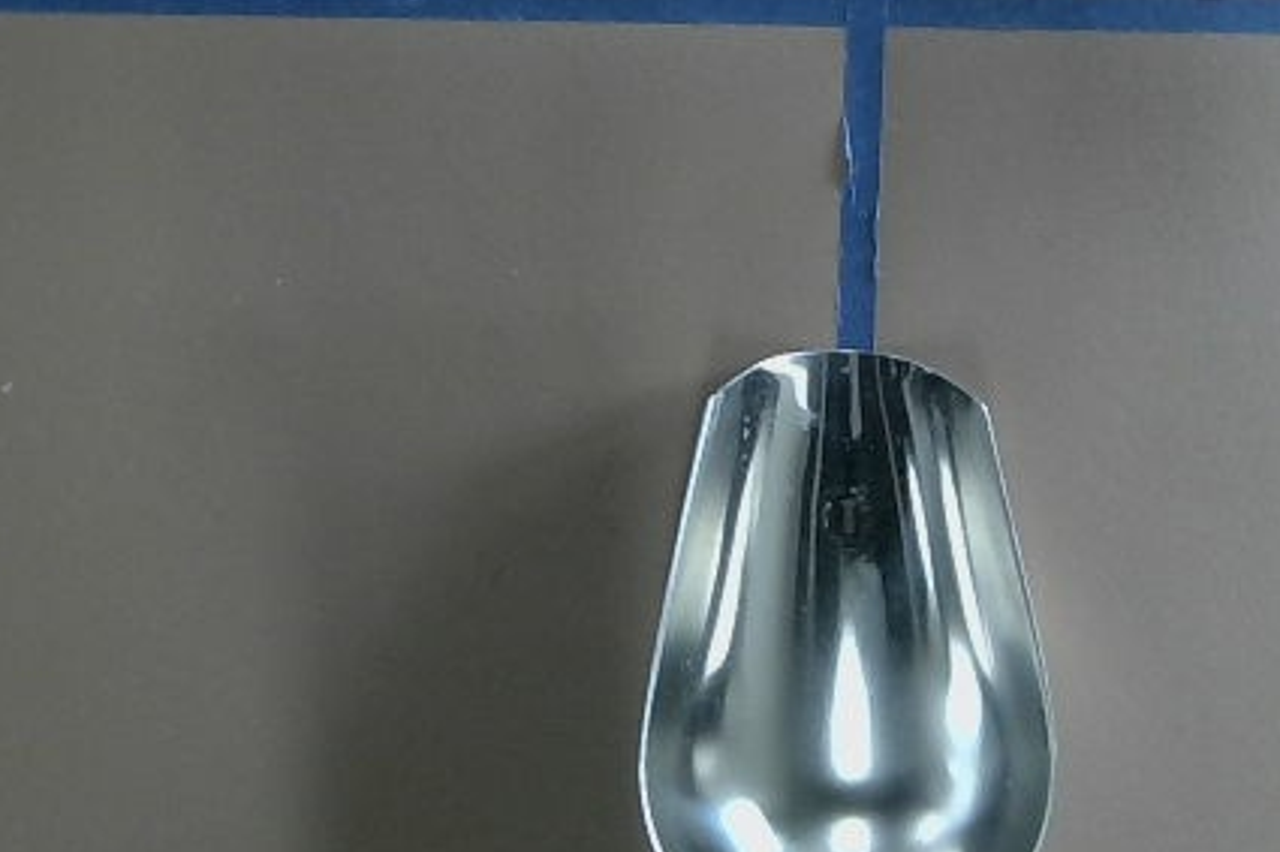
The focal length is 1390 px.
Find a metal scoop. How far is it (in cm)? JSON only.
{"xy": [847, 721], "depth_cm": 33.6}
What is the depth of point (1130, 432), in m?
0.361
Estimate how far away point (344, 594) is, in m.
0.367
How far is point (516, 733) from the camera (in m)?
0.367
